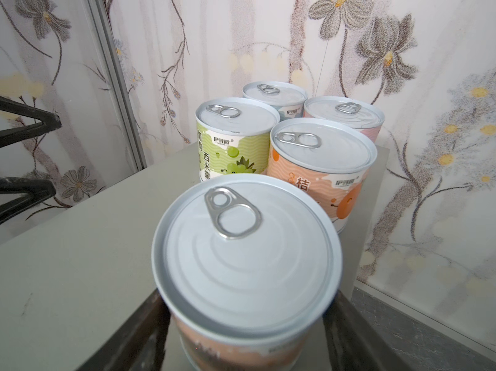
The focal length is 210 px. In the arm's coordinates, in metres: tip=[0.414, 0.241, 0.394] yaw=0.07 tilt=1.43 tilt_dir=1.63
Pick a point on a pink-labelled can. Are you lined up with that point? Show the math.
Pink-labelled can: at (344, 110)
Where the gripper would land if it went straight down: (243, 298)
Offset right in the picture ≈ 0.100 m
Offset up in the picture ≈ 0.159 m
Picture right, in the arm's axes = (cos(yaw), sin(yaw)) = (cos(0.07), sin(0.07)) = (0.998, 0.070)
Picture up, in the arm's axes = (-sin(yaw), cos(yaw)) = (-0.070, 0.998)
Move = offset right × picture right + offset up × picture up = 0.100 × (0.998, 0.070) + 0.159 × (-0.070, 0.998) = (0.089, 0.166) m
Target = tip + move = (0.414, 0.241) + (0.089, 0.166) = (0.503, 0.407) m
Distance to move = √(0.089² + 0.166²) = 0.188 m
Lined up (within 0.02 m)? 0.188 ≥ 0.02, so no
